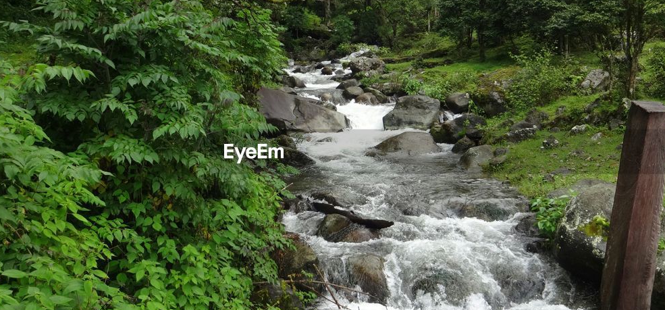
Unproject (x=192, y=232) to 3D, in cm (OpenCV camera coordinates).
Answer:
(-168, 93, 550)

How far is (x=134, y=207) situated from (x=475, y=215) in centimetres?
770

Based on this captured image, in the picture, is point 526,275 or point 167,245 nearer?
point 167,245

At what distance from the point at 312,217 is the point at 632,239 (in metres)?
7.76

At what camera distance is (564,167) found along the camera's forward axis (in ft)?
41.3

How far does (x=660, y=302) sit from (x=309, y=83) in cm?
2458

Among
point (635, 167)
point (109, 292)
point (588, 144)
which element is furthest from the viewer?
point (588, 144)

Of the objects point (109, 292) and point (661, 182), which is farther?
point (109, 292)

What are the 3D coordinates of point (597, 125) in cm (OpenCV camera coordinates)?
(864, -97, 1474)

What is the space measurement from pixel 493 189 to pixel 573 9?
934 centimetres

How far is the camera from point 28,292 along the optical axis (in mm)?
3020

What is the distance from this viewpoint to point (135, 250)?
467cm

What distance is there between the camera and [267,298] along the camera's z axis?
657 cm

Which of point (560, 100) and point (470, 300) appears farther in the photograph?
point (560, 100)

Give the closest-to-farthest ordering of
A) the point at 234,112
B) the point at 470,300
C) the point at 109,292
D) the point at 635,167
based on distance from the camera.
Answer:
the point at 635,167 < the point at 109,292 < the point at 234,112 < the point at 470,300

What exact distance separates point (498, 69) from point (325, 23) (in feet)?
75.5

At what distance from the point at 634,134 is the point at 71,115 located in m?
4.95

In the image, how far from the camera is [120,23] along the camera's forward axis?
496 centimetres

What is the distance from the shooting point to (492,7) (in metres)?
28.4

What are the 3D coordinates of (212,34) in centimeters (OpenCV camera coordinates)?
(-147, -148, 560)

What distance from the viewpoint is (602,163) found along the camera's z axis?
12112 mm

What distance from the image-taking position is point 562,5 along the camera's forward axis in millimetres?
17485

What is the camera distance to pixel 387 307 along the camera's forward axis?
7.55 meters
